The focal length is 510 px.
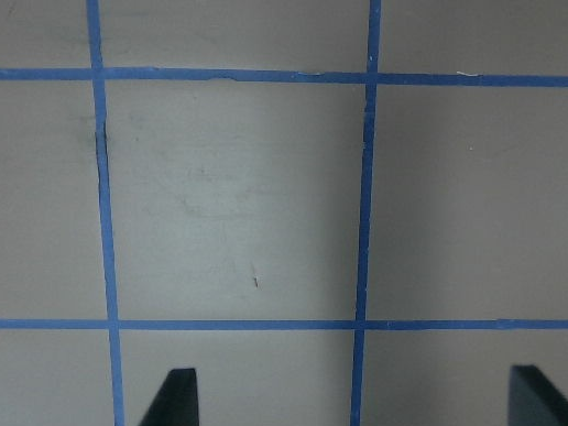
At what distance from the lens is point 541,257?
486 millimetres

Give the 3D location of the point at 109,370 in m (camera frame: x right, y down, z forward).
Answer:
(-0.173, 0.156, 0.522)

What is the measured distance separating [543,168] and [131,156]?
38.1cm

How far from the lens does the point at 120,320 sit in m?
0.508

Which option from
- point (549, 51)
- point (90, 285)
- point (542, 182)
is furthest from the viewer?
point (90, 285)

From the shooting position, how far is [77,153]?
0.468 m

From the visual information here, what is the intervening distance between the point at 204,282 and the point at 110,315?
3.82 inches

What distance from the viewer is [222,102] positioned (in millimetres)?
455

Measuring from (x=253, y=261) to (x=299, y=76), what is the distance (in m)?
0.178

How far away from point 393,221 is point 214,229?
0.170m

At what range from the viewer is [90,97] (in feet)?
1.494

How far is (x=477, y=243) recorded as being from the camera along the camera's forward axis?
0.483m

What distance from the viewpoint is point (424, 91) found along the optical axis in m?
0.449

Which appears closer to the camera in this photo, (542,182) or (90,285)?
(542,182)

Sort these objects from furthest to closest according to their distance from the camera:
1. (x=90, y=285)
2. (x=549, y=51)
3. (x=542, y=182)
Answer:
(x=90, y=285) > (x=542, y=182) > (x=549, y=51)

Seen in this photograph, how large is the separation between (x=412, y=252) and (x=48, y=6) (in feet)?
1.283

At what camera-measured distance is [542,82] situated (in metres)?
0.445

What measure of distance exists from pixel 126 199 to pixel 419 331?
31.2 centimetres

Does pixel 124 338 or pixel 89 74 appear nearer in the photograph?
pixel 89 74

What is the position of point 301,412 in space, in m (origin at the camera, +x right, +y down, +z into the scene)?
(0.018, 0.204, 0.531)

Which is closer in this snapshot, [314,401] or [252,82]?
[252,82]

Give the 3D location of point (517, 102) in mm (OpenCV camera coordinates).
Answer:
(213, -100, 450)

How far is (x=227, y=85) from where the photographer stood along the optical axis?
451 mm
